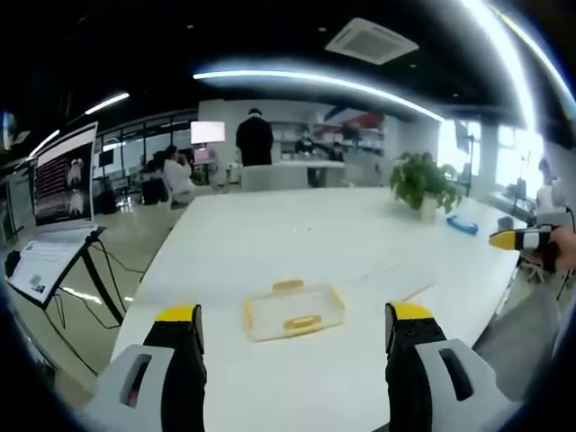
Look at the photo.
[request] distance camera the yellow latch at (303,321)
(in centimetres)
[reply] It's roughly 25.9 centimetres from the lens.
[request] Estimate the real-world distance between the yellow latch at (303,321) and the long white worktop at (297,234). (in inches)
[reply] It's about 14.6 inches.
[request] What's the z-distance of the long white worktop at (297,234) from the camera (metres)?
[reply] Approximately 0.616 metres.
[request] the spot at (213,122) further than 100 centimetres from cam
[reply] Yes.
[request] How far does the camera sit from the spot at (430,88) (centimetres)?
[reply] Maybe 267.0 centimetres.
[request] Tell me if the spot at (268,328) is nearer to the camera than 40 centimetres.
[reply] Yes.
